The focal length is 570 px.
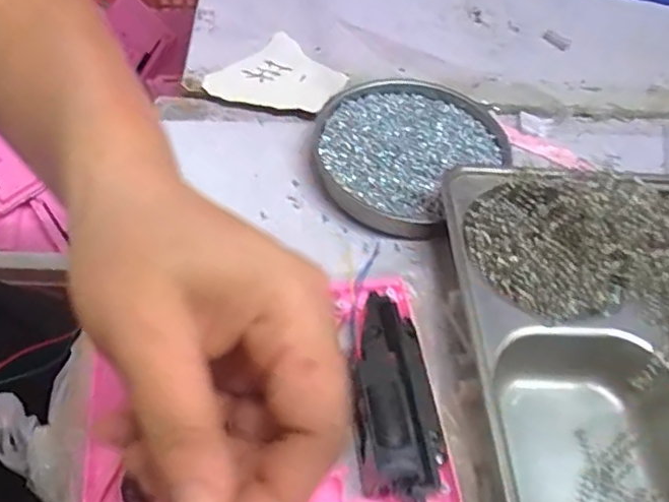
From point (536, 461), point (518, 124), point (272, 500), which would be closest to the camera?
point (272, 500)

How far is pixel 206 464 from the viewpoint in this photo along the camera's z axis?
145mm

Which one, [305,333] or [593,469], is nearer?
[305,333]

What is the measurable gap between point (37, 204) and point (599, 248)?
2.173 ft

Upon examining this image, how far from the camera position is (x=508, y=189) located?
368mm

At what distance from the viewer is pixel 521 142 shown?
0.453m

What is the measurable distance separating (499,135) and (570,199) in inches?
3.62

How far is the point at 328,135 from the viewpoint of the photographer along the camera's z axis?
42.3cm

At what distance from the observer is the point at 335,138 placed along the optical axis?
0.423 metres

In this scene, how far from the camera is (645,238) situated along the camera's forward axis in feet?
1.094

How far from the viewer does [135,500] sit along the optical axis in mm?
241

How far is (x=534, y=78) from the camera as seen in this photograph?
491 mm

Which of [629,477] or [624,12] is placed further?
[624,12]

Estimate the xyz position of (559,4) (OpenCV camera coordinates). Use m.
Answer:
(0.215, -0.236, 0.566)

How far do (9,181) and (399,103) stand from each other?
0.533 m

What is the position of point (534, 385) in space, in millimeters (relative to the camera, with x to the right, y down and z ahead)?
(110, 74, 323)

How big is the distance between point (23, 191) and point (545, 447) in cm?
67.3

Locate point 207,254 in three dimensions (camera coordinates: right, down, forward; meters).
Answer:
(-0.037, 0.001, 0.164)

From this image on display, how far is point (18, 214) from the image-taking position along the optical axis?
2.476 feet

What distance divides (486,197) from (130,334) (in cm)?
26.4

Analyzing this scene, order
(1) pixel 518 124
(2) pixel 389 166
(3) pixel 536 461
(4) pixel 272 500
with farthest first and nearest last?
(1) pixel 518 124 > (2) pixel 389 166 > (3) pixel 536 461 > (4) pixel 272 500

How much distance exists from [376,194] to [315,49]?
163mm
